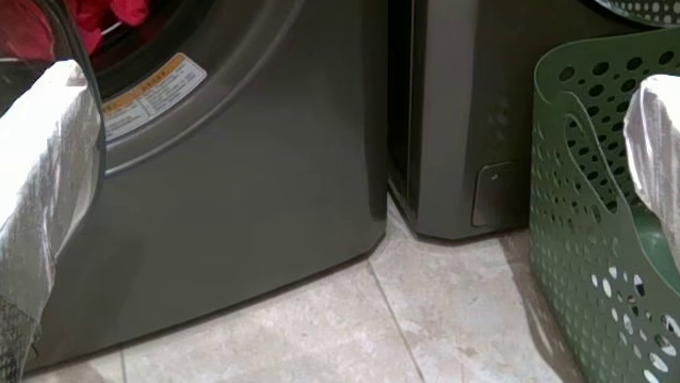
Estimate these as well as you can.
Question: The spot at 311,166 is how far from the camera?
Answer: Around 77.2cm.

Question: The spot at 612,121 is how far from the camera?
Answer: Around 82.2cm.

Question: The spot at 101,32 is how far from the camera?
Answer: Around 68.6cm.

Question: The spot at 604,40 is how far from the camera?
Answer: Around 74.3cm.

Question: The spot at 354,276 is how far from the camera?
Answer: Around 92.6cm.

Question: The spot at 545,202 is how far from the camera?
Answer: Around 76.5cm.

